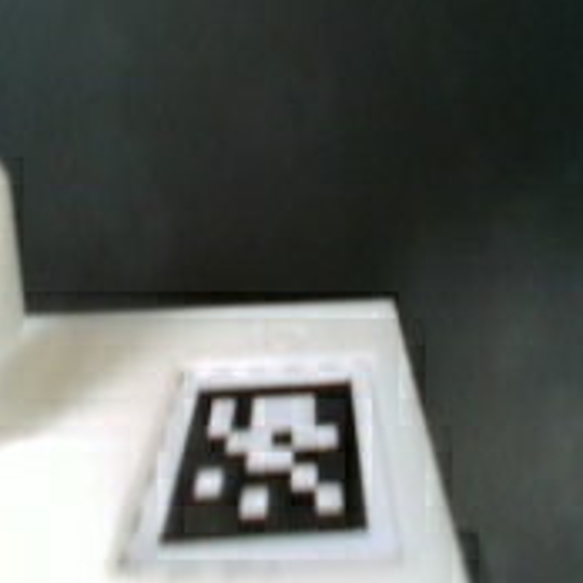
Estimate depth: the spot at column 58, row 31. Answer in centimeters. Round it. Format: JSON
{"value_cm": 10}
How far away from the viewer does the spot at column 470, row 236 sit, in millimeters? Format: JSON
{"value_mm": 100}
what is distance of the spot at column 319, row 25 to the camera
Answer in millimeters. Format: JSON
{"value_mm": 94}
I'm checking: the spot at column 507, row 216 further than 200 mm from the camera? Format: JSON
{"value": false}
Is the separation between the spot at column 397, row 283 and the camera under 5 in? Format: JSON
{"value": true}
